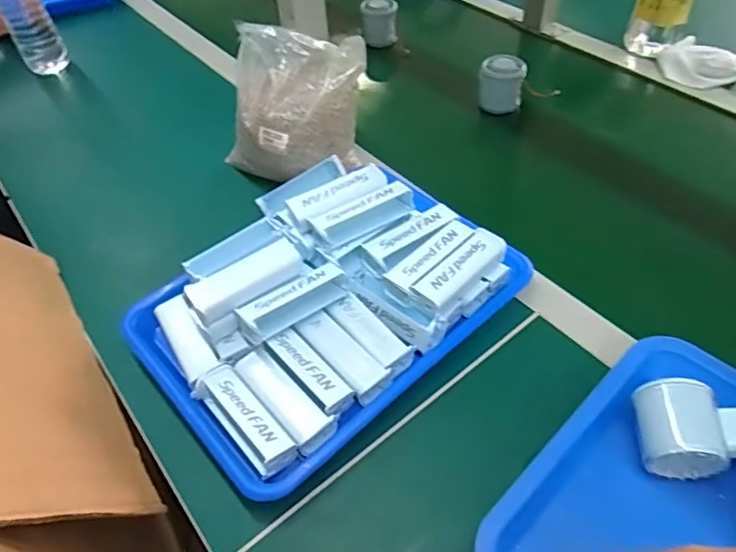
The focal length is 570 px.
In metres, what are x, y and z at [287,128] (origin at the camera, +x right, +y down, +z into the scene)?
(-0.088, -0.161, 0.620)

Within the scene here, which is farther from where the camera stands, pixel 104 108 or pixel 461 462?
pixel 104 108

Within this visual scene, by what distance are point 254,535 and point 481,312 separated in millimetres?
266

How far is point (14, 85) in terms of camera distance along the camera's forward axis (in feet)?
2.985

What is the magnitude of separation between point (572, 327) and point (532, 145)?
64.6 cm

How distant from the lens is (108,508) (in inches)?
16.28

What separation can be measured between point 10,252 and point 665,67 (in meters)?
0.881

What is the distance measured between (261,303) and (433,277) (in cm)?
15.5

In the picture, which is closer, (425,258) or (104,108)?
(425,258)

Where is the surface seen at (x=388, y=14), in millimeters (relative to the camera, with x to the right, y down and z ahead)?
(32, -413, 898)

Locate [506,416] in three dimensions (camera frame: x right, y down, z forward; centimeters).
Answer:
(12.0, 12.2, 49.4)

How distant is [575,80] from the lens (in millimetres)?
974

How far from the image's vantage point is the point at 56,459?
1.368ft

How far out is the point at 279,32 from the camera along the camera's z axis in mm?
632

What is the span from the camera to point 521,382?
1.675 feet

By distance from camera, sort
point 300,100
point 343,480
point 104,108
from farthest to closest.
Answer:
point 104,108 → point 300,100 → point 343,480

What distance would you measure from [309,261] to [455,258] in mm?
144

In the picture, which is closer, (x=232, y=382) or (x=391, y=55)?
(x=232, y=382)

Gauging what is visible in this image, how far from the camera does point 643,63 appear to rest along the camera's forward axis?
34.11 inches

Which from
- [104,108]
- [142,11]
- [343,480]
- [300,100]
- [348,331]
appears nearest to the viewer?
[343,480]

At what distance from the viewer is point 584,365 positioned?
508 millimetres

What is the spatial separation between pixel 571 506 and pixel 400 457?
0.135 metres

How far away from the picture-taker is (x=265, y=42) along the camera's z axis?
64.2 cm
